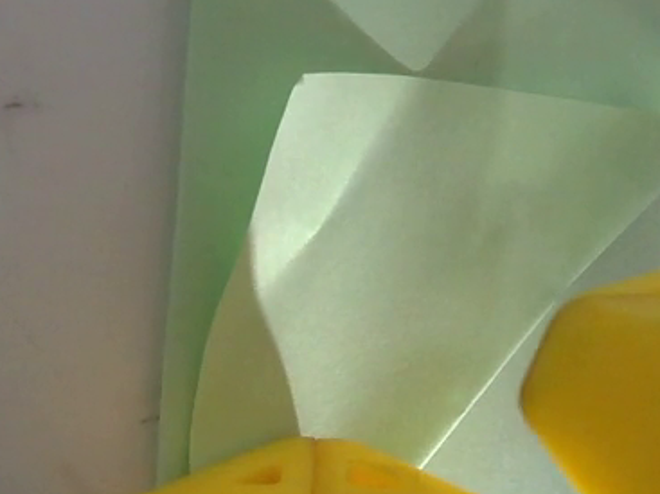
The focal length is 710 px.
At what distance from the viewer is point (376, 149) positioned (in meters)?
0.085

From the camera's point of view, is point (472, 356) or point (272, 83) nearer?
point (272, 83)

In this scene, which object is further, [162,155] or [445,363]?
[445,363]

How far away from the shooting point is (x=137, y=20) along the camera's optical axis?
0.218 feet

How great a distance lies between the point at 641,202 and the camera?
0.122 metres

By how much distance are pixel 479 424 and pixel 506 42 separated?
0.189 ft

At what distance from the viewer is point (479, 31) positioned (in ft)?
0.301

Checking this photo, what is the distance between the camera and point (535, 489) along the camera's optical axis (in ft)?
0.411

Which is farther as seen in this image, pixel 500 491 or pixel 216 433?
pixel 500 491

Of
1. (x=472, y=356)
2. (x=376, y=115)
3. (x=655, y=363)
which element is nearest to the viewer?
(x=655, y=363)

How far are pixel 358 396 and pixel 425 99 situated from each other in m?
0.039

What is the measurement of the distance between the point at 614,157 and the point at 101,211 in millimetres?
82

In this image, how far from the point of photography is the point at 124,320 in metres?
0.073

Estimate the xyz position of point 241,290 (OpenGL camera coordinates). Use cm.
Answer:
(-1.0, -0.5, -7.9)

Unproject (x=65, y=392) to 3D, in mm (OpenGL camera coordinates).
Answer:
(-27, -15, -71)

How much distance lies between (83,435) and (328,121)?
0.044 m

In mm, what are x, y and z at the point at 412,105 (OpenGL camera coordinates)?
(10, 17, -87)

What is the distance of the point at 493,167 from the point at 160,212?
4.8cm

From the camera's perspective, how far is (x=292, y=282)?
82 mm

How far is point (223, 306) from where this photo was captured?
0.257ft

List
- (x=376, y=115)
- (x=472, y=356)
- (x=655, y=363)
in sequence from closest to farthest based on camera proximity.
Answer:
1. (x=655, y=363)
2. (x=376, y=115)
3. (x=472, y=356)

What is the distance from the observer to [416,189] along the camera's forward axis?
0.090m
